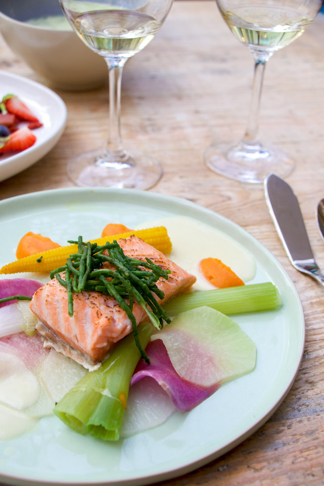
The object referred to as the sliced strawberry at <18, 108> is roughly 1.7 inches long.
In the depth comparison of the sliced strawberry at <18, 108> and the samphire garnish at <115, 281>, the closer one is the samphire garnish.
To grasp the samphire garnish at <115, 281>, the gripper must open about 2.1 inches.
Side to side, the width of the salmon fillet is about 2.2 inches.
